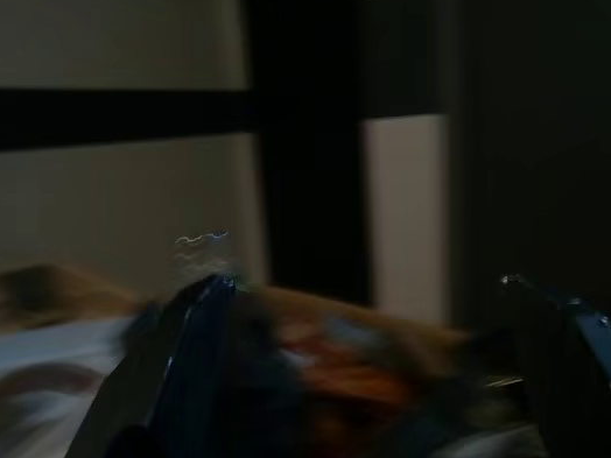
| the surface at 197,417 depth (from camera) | 81 millimetres |
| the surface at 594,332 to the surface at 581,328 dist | 2 millimetres |
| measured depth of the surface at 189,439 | 77 millimetres |
